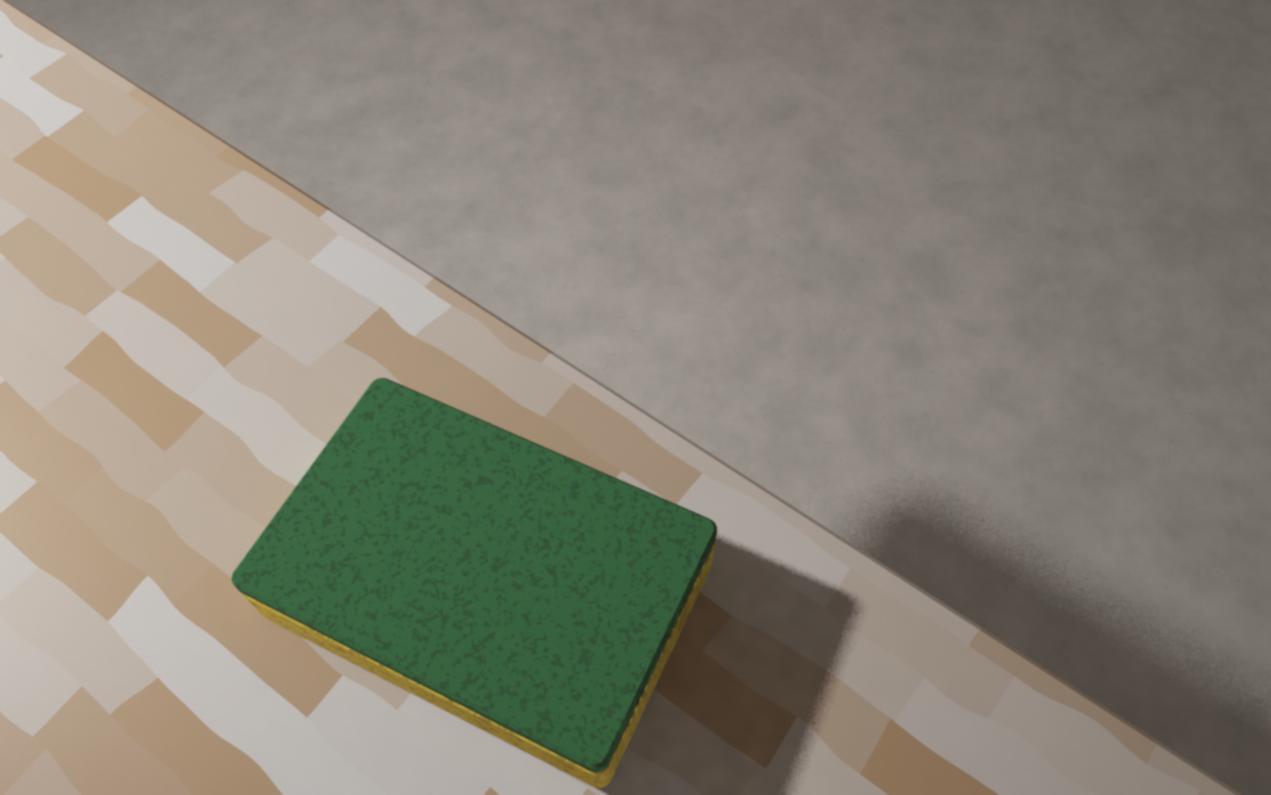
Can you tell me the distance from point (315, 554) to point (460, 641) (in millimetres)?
45

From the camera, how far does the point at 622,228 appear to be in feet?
4.237

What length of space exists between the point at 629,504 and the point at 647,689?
0.047 m

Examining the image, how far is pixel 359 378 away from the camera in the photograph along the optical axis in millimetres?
316

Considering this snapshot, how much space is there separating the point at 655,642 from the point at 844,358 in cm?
97.8

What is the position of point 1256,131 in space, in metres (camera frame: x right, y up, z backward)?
(0.852, 0.364, -1.381)

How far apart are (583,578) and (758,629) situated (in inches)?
2.11

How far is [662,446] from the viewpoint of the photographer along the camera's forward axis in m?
0.303

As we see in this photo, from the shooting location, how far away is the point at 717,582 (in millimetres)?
281

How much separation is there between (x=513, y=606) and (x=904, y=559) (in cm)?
87.2

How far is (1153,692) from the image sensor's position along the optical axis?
0.984 meters

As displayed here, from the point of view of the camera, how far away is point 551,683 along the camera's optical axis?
24.0 cm

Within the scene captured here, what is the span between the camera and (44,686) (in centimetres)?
26.6

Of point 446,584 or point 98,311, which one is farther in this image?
point 98,311

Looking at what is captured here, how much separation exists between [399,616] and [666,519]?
71 mm

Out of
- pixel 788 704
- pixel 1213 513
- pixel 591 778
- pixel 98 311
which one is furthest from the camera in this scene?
pixel 1213 513

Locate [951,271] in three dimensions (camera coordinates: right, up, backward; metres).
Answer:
(0.394, 0.157, -1.255)

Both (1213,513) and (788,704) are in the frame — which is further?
(1213,513)

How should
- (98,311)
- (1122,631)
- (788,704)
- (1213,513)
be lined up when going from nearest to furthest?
(788,704), (98,311), (1122,631), (1213,513)

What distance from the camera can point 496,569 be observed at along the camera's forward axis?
0.255m

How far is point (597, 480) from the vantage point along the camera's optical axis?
26.8 cm

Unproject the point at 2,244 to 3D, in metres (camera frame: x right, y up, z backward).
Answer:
(-0.216, 0.052, -0.344)
